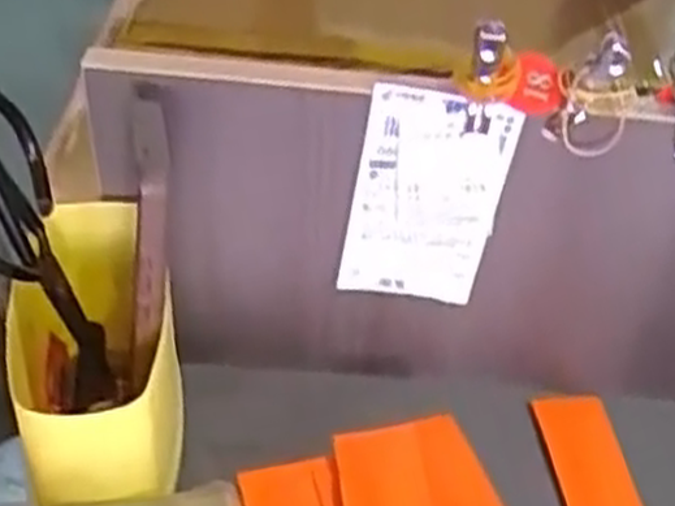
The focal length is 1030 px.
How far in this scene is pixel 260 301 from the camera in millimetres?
613

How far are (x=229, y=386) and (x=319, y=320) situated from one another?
0.081 meters

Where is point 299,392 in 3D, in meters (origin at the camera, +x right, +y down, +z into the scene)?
(-0.023, 0.087, 0.639)

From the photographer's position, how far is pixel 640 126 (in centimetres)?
50.0

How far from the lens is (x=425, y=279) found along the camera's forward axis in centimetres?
58.1

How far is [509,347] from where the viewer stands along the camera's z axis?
602 mm

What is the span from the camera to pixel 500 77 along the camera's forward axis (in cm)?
49.7

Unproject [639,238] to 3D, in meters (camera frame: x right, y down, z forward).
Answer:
(0.163, -0.008, 0.545)

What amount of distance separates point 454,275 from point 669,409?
0.162 meters

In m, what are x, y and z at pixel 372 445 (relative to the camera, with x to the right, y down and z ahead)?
(0.019, 0.105, 0.552)

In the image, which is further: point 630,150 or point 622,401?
point 622,401

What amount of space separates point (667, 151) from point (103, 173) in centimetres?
31.5

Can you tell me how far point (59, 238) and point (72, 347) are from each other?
0.218 feet

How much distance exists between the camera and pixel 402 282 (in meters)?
0.585

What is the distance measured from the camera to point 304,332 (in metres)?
0.619

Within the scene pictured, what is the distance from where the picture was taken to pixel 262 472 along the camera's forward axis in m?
0.549

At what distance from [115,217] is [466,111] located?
0.194 metres

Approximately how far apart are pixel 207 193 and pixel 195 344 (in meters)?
0.118

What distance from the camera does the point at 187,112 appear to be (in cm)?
53.4
